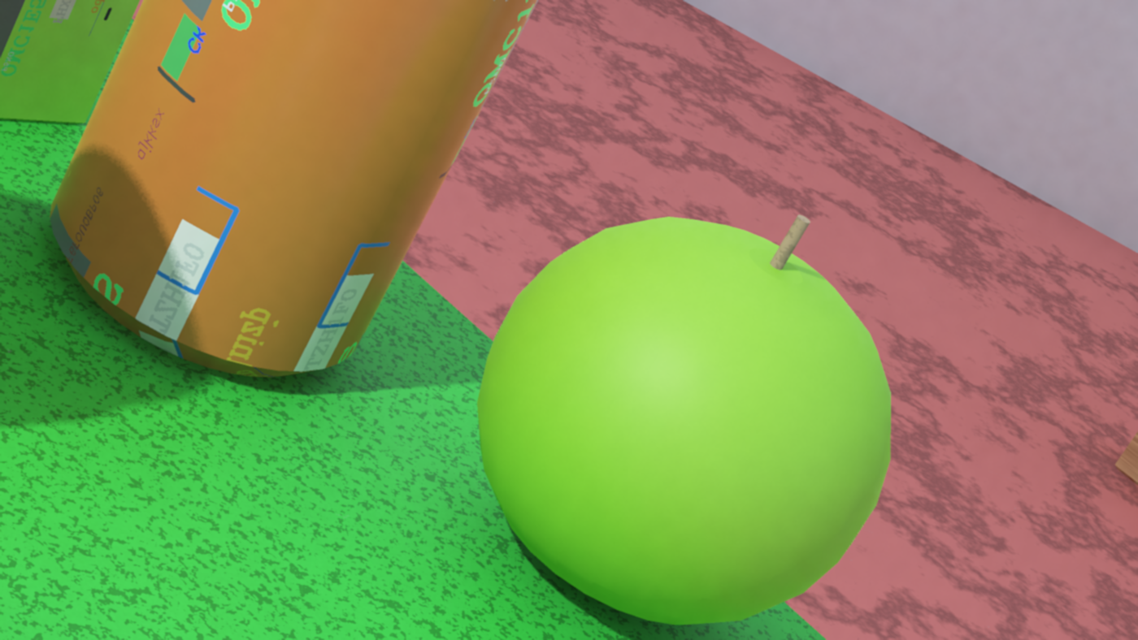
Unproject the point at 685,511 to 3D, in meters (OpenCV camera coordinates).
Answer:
(0.020, 0.032, 0.432)

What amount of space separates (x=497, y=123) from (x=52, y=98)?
228.7cm

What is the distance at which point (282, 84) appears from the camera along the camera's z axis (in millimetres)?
443

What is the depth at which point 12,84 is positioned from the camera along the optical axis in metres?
0.514

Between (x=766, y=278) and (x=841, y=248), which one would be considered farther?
(x=841, y=248)

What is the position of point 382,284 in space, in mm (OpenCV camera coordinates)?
(-35, -7, 481)

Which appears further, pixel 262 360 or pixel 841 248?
pixel 841 248

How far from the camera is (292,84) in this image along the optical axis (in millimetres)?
442

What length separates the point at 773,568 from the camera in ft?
1.451

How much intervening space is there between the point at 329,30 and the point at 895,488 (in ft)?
6.871

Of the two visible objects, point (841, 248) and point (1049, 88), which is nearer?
point (841, 248)

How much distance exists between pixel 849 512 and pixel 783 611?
0.189 ft

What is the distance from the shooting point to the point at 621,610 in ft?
1.496

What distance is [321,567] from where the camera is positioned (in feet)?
1.429

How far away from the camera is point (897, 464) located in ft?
8.335

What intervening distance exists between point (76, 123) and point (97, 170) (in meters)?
0.071

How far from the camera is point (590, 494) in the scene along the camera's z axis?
43.6 cm

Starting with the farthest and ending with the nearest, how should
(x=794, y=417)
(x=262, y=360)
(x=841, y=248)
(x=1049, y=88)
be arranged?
1. (x=1049, y=88)
2. (x=841, y=248)
3. (x=262, y=360)
4. (x=794, y=417)

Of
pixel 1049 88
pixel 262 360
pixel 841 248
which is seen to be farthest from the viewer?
pixel 1049 88

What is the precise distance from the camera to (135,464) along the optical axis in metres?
0.435

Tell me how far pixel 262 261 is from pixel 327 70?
0.039 metres

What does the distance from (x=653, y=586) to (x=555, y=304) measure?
0.052m

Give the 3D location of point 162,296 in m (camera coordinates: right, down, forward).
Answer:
(-0.073, -0.004, 0.462)
